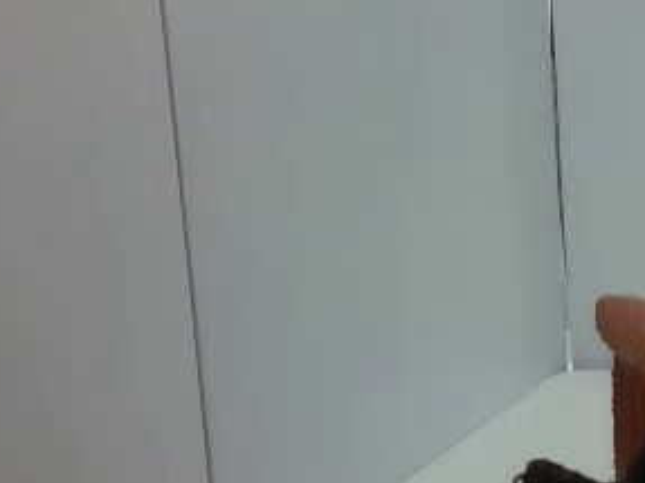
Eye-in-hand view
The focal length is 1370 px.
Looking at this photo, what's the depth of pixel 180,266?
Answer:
Roughly 0.558 meters from the viewpoint.
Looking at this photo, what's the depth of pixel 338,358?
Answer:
Roughly 0.667 meters from the viewpoint.
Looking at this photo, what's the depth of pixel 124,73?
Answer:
Roughly 0.525 meters from the viewpoint.
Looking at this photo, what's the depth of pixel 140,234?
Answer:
Roughly 0.536 meters from the viewpoint.
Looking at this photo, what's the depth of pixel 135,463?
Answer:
Roughly 0.539 meters from the viewpoint.
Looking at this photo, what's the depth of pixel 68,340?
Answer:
Roughly 0.503 meters from the viewpoint.
